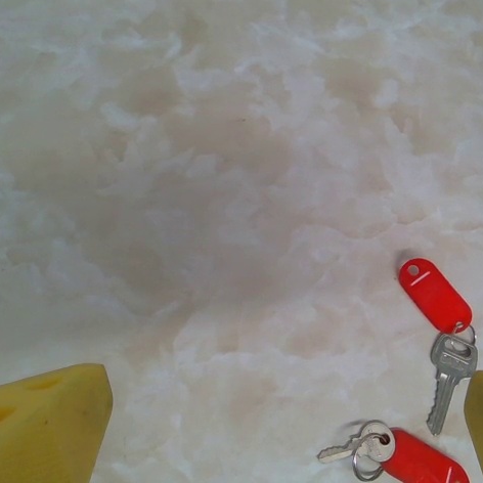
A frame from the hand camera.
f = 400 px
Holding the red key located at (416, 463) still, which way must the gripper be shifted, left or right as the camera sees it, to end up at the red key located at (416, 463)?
Right
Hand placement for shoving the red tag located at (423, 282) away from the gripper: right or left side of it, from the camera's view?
Left
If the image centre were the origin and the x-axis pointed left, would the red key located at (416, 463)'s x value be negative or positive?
Negative
